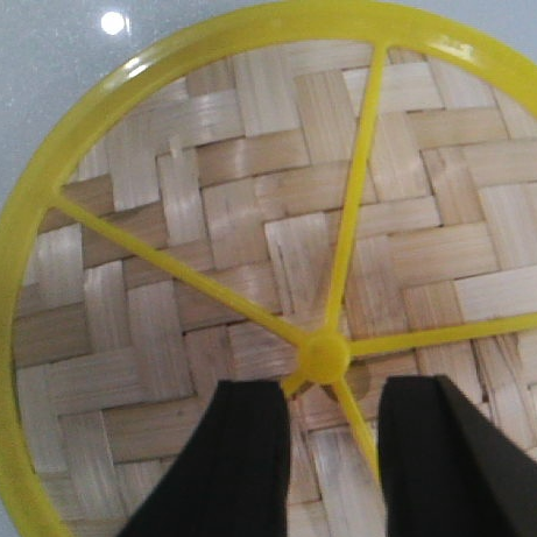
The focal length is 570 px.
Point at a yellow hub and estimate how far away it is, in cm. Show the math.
Position in the image: (324, 355)
Opposite edges: (298, 357), (350, 357)
Size in the image = 350 − 298 = 52 px
Physical size ≈ 1.4 cm
Depth = focal length × physical size ÷ size in the image = 570 × 1.4 ÷ 52 = 15.3 cm
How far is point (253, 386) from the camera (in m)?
0.11
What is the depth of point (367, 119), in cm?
17.4
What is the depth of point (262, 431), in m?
0.09
